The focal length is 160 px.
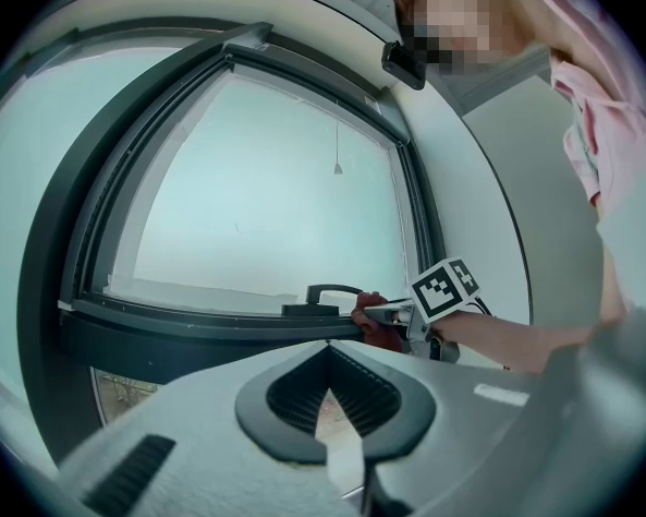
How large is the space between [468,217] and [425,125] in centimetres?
54.5

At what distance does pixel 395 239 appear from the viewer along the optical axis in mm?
560

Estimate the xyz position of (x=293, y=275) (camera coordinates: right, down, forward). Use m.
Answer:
(-0.062, 0.035, 0.340)

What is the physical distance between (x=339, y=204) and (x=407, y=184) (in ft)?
1.212

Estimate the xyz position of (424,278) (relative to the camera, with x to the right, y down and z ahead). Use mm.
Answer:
(139, 27, 205)

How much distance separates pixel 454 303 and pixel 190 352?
35.0 centimetres

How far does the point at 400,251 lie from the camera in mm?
560

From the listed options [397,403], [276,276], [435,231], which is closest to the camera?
[397,403]

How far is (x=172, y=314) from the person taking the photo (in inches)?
6.69

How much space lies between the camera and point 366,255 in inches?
18.26

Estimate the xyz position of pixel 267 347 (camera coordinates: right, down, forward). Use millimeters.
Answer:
(-83, 133, 221)

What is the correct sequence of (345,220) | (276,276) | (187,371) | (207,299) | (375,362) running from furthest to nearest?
(345,220) > (276,276) > (207,299) > (187,371) > (375,362)

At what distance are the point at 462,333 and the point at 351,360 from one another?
214 millimetres

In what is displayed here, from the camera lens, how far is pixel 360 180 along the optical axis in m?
0.528

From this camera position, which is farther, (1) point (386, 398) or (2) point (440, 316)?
(2) point (440, 316)

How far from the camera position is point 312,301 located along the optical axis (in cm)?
31.3

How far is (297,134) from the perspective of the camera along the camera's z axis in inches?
17.19

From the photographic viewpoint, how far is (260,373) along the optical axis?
0.066m

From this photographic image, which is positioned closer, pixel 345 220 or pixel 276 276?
pixel 276 276

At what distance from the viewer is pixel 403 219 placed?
599 mm

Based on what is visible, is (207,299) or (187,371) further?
(207,299)

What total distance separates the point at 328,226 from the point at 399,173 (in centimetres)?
48.5

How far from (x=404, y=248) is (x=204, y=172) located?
2.101 feet
